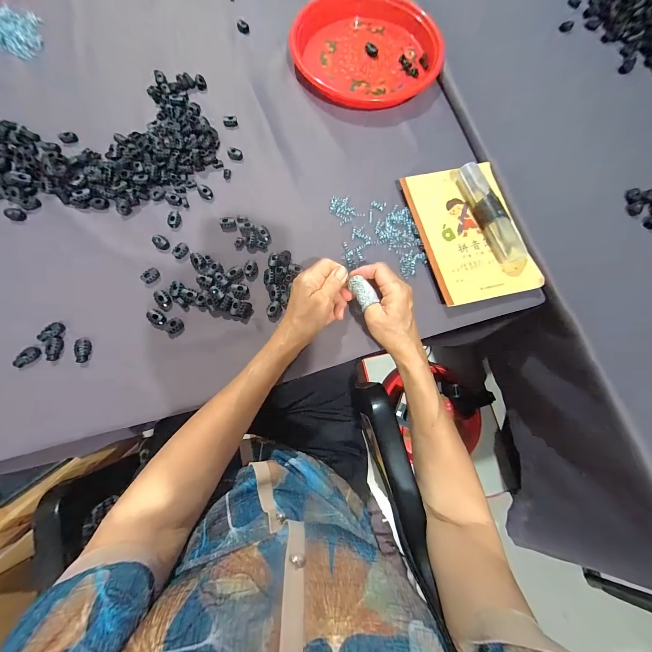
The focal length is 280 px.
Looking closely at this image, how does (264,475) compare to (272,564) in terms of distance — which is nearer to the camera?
(272,564)

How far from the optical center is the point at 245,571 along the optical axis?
20.2cm

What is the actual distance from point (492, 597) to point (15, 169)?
76.3cm

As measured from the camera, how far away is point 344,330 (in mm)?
366

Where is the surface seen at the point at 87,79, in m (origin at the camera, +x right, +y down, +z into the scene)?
(-0.403, -0.415, 0.466)

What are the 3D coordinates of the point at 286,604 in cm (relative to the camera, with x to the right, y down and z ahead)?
(-2.6, 18.6, 18.4)

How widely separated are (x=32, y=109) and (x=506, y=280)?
2.552 feet

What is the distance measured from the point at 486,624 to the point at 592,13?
3.215 ft

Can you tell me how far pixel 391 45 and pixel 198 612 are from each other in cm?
79.5

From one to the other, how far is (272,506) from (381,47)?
29.43 inches

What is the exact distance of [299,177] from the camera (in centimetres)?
42.4

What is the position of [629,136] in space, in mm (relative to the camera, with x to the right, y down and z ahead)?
(529, -330, 481)

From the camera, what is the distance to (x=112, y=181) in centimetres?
39.1

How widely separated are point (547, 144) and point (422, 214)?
1.594 feet

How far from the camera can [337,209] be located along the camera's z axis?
41.0 cm

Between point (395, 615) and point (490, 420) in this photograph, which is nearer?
point (395, 615)

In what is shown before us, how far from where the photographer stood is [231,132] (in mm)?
444

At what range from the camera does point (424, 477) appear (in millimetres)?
330

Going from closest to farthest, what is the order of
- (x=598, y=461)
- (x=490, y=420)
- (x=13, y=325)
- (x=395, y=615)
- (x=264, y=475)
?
1. (x=395, y=615)
2. (x=264, y=475)
3. (x=598, y=461)
4. (x=13, y=325)
5. (x=490, y=420)

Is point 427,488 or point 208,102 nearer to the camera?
point 427,488

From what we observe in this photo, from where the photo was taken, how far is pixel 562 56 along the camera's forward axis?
0.58 m

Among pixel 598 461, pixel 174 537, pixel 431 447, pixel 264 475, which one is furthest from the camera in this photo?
pixel 598 461

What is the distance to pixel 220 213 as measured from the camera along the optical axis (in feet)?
1.32
